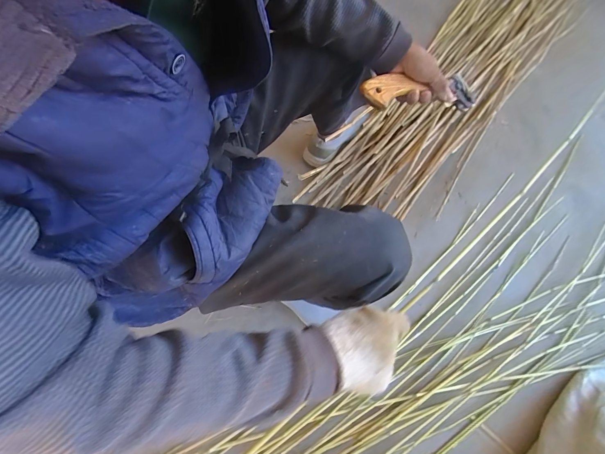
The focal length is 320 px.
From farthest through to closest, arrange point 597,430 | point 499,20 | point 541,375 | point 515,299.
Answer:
point 499,20 > point 515,299 > point 541,375 > point 597,430

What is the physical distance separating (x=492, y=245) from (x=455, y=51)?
72.2 centimetres

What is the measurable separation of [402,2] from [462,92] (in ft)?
3.438

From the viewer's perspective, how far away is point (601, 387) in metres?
0.786

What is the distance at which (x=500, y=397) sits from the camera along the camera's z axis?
0.792 meters

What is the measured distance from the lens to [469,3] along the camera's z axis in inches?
49.95

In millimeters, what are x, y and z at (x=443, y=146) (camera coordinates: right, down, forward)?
(451, -258, 1038)

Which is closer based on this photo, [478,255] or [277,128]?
[277,128]

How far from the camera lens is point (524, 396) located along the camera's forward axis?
31.70 inches

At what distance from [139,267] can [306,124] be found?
84.0cm

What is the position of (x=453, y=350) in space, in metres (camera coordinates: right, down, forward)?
(0.389, 0.320, 0.838)

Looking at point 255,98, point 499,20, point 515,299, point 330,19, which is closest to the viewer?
point 330,19

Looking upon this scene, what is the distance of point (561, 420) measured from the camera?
0.729m

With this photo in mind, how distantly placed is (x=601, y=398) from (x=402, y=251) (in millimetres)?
761

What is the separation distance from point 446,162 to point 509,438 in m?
0.746

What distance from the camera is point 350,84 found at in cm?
61.6

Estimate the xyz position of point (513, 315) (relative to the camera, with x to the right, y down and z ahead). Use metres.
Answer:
(0.576, 0.243, 0.887)

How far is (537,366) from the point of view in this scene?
0.844 metres

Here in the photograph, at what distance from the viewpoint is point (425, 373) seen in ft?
2.668

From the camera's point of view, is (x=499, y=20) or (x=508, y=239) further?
(x=499, y=20)

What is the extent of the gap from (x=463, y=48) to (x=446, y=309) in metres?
0.943

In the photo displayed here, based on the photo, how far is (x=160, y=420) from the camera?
0.801 feet

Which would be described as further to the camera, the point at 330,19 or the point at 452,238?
the point at 452,238
